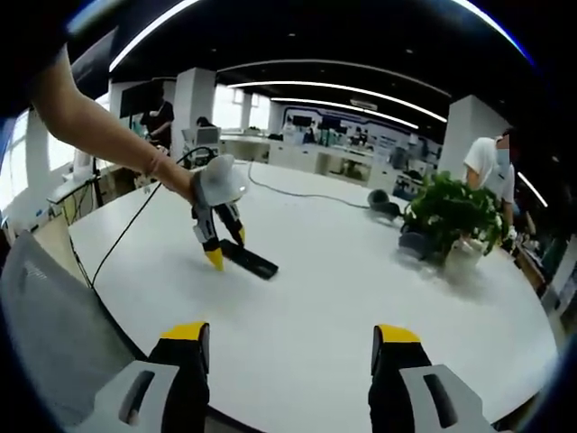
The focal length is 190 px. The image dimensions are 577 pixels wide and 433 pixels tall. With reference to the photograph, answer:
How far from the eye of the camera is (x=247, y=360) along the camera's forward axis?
0.21 metres

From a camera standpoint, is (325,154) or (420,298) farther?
(325,154)

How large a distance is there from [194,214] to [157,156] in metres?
0.12

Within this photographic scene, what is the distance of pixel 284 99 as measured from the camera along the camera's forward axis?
445.2 cm

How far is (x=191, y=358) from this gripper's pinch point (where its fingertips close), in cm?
8.4

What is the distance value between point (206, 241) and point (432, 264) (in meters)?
0.58

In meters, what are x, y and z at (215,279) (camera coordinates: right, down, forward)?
(-0.138, 0.086, 0.330)

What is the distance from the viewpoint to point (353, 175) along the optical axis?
3602mm

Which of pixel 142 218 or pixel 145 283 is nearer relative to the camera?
pixel 145 283

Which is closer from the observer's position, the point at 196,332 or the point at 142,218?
the point at 196,332

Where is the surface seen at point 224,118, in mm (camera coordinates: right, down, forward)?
(-1592, -2862, 3934)

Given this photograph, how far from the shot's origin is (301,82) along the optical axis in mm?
3515

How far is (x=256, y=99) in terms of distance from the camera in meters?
4.25

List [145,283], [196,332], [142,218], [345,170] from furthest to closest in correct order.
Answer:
1. [345,170]
2. [142,218]
3. [145,283]
4. [196,332]

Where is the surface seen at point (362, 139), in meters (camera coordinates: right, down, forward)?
(1.952, -2.478, 4.312)

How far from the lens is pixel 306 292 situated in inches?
13.16

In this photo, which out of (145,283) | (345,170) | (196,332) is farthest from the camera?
(345,170)

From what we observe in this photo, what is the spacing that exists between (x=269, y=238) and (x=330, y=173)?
3674 mm

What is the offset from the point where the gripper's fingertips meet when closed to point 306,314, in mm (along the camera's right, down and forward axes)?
(19, 78, 165)

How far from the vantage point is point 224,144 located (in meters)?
2.96

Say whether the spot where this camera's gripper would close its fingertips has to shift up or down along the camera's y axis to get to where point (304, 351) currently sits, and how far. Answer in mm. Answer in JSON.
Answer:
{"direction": "down", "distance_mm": 113}

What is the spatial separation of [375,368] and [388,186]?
108.88 inches

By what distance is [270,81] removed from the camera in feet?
11.70

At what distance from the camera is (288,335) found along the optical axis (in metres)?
0.26

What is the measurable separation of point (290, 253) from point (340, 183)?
0.75 m

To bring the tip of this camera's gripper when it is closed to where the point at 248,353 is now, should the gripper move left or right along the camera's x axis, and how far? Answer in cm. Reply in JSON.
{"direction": "left", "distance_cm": 6.7}

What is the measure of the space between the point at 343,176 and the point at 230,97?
11.170 ft
